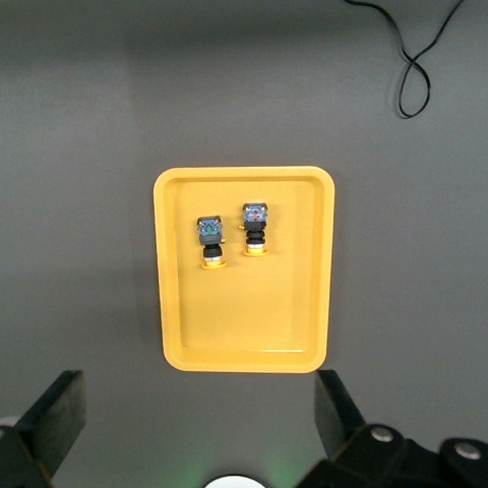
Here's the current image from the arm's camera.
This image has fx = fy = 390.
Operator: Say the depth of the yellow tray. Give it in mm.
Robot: 654 millimetres
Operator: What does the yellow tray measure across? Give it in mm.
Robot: 264 millimetres
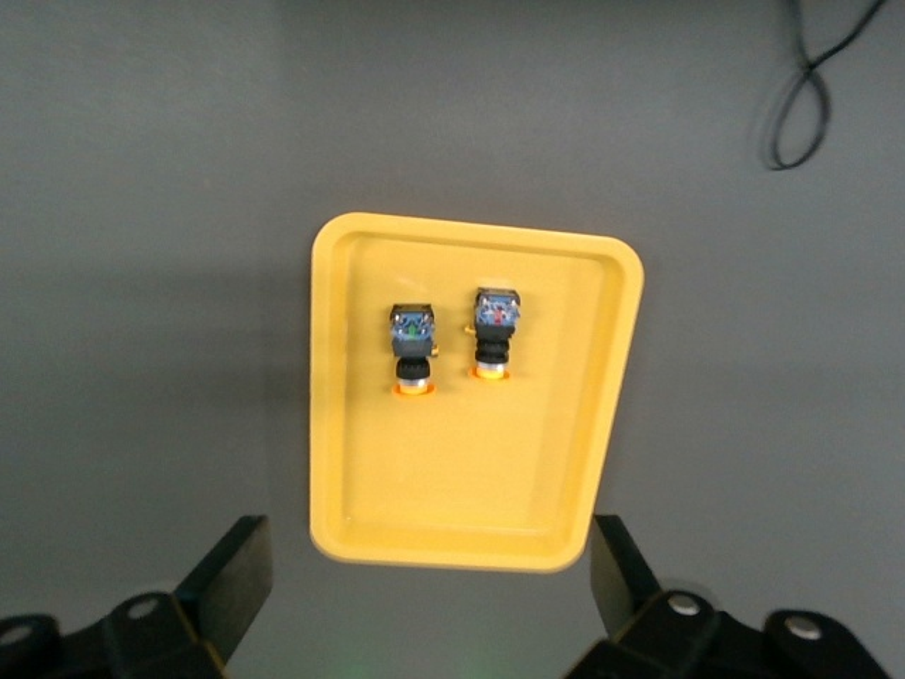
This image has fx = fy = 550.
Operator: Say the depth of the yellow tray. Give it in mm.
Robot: 534 millimetres
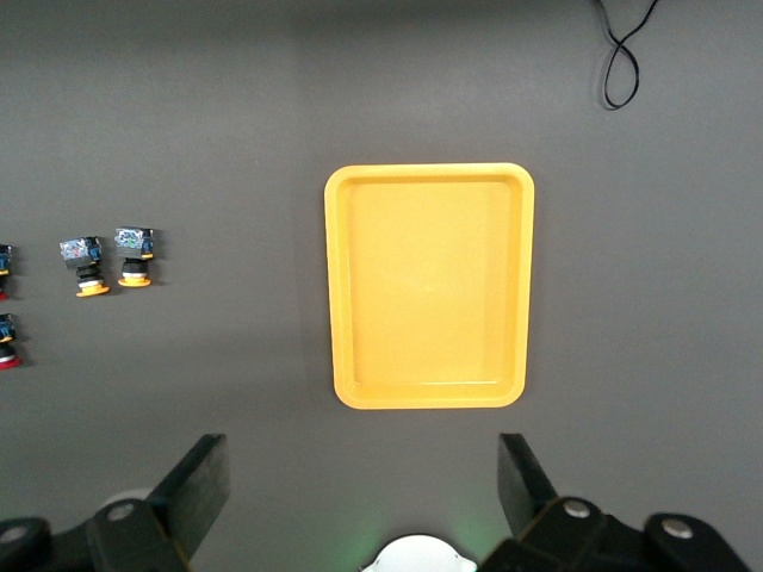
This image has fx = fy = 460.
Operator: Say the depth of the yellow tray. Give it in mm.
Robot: 623 millimetres
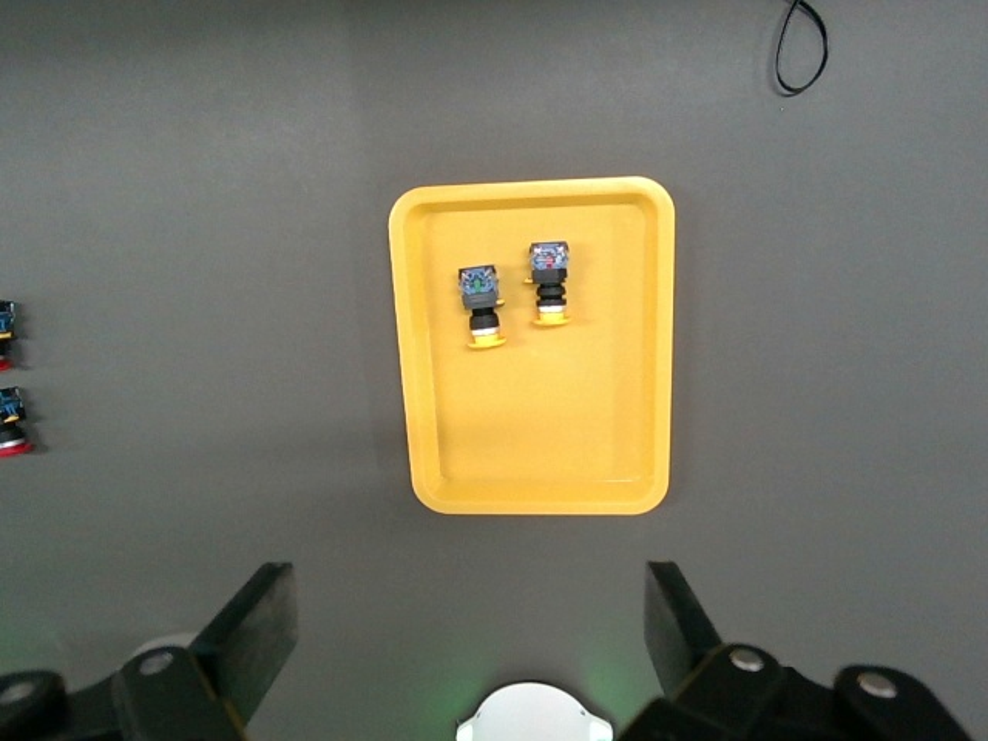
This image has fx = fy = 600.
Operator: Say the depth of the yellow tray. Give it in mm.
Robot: 628 millimetres
